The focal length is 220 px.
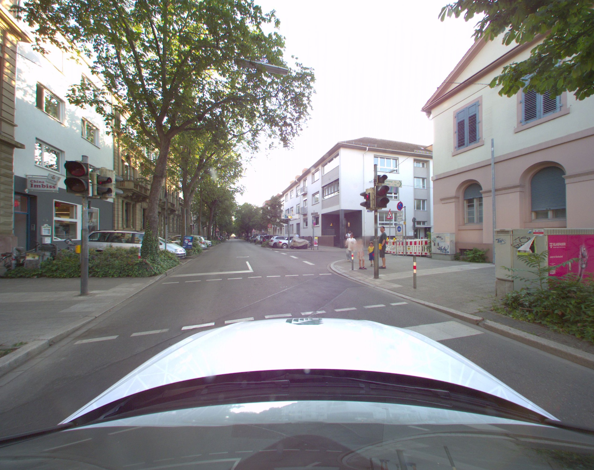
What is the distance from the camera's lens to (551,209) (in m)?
8.42

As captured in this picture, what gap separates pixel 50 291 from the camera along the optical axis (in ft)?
18.6

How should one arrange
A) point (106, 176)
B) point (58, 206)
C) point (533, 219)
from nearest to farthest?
1. point (106, 176)
2. point (533, 219)
3. point (58, 206)

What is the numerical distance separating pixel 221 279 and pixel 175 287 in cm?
149

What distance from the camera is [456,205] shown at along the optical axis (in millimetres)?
11512

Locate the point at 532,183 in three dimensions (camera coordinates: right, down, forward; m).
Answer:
(9.20, -1.99, 8.84)

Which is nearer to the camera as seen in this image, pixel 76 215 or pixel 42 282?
pixel 42 282

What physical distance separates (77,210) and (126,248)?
5.71m

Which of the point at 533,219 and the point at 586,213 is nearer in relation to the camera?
the point at 586,213

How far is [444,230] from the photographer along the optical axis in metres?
12.1

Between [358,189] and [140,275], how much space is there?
20.8 m

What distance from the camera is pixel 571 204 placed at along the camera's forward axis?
7557 millimetres

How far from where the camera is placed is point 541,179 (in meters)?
8.63

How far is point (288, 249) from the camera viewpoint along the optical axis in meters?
22.6

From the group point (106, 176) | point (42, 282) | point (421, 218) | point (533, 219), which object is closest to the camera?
point (106, 176)

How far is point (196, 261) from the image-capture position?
44.4 ft

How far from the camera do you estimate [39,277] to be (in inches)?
277

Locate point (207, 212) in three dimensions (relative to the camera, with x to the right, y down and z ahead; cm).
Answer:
(-1738, -388, 4141)

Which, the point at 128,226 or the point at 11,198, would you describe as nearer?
the point at 11,198

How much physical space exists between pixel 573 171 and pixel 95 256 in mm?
16723

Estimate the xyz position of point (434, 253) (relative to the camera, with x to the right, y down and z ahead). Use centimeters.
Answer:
(731, 107, 1215)

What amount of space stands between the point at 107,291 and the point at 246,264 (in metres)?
5.72

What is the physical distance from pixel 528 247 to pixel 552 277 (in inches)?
38.2
